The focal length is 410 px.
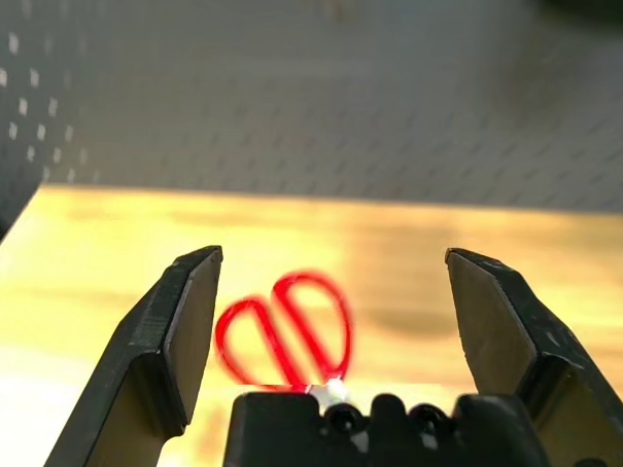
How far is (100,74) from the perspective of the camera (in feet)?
0.894

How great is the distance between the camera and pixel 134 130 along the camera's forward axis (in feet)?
1.014

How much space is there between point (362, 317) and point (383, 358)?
0.032 meters

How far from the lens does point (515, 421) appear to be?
0.062 meters

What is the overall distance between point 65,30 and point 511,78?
278 millimetres

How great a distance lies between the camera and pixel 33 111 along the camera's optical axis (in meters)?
0.304

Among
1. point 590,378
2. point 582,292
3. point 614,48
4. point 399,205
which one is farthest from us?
point 399,205

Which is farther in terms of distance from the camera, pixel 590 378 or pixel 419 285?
pixel 419 285

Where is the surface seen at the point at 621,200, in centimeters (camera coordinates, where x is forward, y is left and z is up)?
(31.7, -24.3, 2.6)

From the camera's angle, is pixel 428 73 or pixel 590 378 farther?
pixel 428 73

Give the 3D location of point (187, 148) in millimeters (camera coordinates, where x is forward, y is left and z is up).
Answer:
(319, 98, 67)

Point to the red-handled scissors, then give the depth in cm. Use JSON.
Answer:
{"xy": [303, 330], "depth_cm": 28.0}

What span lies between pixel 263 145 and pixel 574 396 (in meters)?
0.269

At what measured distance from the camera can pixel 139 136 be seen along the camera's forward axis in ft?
1.028

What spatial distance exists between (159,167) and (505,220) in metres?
0.289

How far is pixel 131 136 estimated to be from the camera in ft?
1.030

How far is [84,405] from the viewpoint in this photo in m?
0.066

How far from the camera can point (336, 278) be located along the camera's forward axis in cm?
30.4
